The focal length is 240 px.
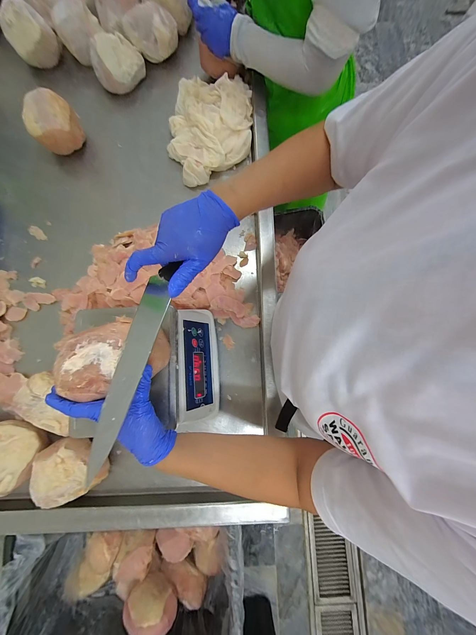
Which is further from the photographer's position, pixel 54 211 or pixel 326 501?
pixel 54 211

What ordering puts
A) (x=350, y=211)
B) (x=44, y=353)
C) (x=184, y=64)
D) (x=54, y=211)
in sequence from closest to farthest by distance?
(x=350, y=211), (x=44, y=353), (x=54, y=211), (x=184, y=64)

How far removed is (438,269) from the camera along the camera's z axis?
154 mm

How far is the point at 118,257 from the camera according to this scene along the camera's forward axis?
1.755ft

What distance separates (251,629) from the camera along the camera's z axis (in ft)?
3.359

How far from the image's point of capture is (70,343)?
333 mm

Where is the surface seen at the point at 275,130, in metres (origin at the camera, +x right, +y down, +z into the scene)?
(0.118, -0.582, 0.733)

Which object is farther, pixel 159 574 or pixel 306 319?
pixel 159 574

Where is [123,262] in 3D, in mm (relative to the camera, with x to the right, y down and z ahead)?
(-258, -123, 529)

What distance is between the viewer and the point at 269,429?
1.570 feet

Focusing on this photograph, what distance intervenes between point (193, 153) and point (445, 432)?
0.727 meters

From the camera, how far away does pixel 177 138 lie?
2.016ft

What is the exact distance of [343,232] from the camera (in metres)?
0.234

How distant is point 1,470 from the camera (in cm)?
42.9

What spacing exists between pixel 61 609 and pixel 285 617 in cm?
112.0

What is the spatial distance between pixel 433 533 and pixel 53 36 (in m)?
1.280

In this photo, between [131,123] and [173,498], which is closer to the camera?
[173,498]

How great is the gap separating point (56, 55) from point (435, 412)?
3.950 feet

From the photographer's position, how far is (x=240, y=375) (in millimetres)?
532

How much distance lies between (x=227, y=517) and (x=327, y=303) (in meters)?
0.462

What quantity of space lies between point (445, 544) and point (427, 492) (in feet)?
0.121

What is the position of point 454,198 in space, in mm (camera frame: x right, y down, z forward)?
(142, -79, 155)

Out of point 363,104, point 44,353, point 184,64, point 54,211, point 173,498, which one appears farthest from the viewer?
point 184,64
